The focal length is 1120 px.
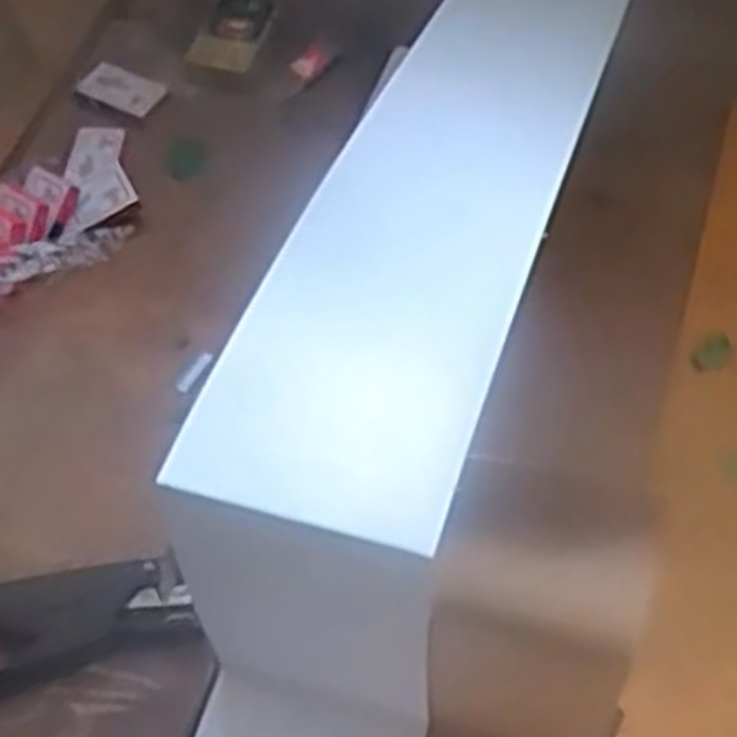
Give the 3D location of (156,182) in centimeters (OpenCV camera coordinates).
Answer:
(-16.2, -14.3, 87.5)

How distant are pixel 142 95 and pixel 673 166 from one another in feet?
1.420

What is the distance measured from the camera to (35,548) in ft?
2.351

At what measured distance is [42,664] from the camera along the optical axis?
66.6 cm

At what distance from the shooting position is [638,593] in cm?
49.2

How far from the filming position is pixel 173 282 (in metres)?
0.844

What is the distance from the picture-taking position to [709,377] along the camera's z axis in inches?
29.92

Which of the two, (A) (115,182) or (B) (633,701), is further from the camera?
(A) (115,182)

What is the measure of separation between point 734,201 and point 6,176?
21.35 inches

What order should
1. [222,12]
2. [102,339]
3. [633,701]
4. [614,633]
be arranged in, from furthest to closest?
[222,12] > [102,339] > [633,701] > [614,633]

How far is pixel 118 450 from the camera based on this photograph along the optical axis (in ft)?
2.455

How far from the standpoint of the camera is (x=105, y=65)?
37.23 inches

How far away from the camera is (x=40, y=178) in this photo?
0.835m

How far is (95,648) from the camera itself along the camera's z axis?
66.7 cm

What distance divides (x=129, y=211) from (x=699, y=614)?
0.492 m

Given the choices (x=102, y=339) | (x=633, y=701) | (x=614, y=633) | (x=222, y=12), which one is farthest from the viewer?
(x=222, y=12)

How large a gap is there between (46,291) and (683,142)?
19.63 inches

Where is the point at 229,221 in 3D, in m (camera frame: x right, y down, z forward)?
(-0.105, -0.112, 0.864)

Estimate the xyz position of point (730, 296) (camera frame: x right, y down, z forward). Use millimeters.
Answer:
(260, -51, 794)

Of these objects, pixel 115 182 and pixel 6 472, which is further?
pixel 115 182

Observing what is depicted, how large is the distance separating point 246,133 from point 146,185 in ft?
0.374

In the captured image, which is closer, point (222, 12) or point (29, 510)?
point (29, 510)

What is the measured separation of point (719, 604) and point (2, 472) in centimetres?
46.5
